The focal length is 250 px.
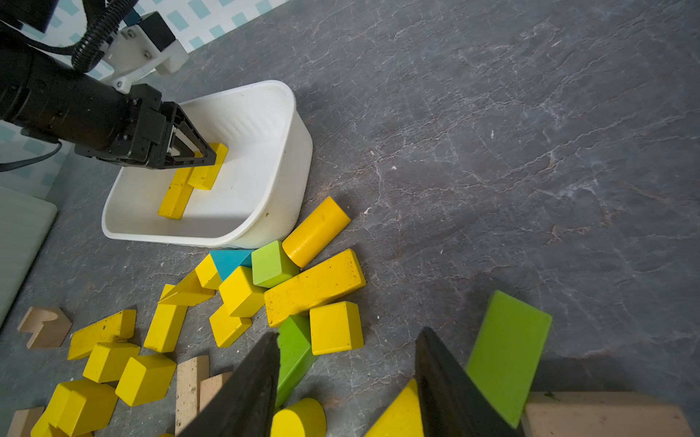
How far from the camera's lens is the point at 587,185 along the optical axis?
174 mm

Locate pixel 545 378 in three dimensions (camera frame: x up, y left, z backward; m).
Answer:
(-0.094, -0.121, -0.147)

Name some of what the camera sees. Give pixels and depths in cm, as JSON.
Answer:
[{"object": "long yellow bar", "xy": [176, 197], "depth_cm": 32.3}, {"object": "yellow cube", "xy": [335, 327], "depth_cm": 17.5}]

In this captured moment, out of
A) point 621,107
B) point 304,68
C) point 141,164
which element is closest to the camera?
point 621,107

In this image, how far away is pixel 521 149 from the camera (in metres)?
0.199

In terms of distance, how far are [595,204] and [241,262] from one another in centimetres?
28.0

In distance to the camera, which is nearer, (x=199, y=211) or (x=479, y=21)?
(x=479, y=21)

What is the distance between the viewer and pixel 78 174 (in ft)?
1.696

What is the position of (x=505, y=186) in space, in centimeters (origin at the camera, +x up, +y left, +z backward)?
(1.8, -12.7, -19.3)

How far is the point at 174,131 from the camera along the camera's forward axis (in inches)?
10.45

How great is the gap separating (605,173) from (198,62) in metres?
0.627

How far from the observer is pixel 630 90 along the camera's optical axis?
0.606ft

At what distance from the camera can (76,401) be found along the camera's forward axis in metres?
0.242

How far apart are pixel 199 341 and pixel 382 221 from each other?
0.218m

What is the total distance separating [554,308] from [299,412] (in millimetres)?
180

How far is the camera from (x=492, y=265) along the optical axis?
0.584ft

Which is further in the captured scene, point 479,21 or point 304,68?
point 304,68

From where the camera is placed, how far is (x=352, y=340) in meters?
0.170
